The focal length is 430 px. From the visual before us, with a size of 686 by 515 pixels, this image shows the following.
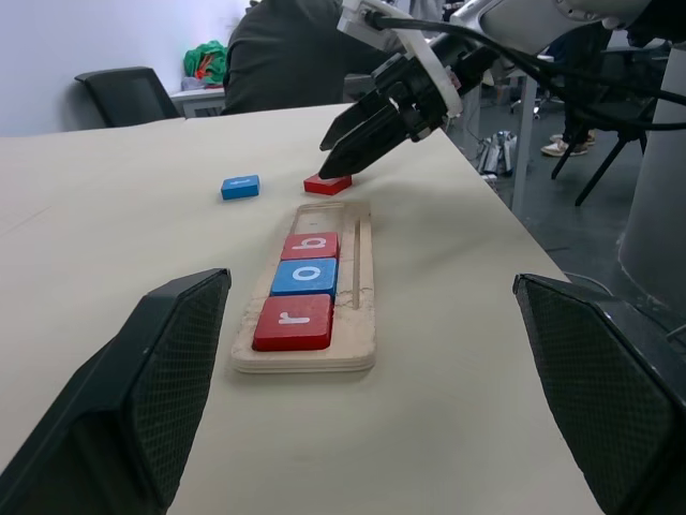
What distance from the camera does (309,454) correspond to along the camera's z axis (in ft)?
0.428

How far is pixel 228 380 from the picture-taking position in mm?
165

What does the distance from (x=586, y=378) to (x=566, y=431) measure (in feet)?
0.047

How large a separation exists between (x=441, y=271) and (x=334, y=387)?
95 mm

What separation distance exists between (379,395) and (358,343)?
24mm

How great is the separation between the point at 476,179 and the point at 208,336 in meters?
0.306

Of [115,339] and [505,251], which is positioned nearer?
[115,339]

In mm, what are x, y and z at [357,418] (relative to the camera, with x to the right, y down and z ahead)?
(5, 55, 143)

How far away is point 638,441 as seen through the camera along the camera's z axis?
0.061m

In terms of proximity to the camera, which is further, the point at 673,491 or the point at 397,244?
the point at 397,244

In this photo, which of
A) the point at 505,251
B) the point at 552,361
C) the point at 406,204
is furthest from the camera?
the point at 406,204

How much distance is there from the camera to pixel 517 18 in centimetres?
26.7

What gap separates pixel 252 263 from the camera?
0.819ft

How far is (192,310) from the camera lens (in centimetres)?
7.8

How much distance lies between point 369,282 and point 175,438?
14.4cm

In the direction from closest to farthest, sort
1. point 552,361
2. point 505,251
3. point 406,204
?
point 552,361
point 505,251
point 406,204

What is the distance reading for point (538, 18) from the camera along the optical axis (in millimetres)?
265

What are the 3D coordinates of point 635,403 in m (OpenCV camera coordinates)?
(0.044, 0.022, 0.062)

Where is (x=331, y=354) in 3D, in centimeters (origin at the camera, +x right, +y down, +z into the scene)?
(-0.4, 3.7, 16.5)

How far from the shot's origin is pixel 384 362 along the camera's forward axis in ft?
0.547

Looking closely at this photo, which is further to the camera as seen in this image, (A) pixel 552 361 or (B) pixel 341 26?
(B) pixel 341 26

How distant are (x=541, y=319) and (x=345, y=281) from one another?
0.128 meters

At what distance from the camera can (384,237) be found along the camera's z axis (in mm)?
264
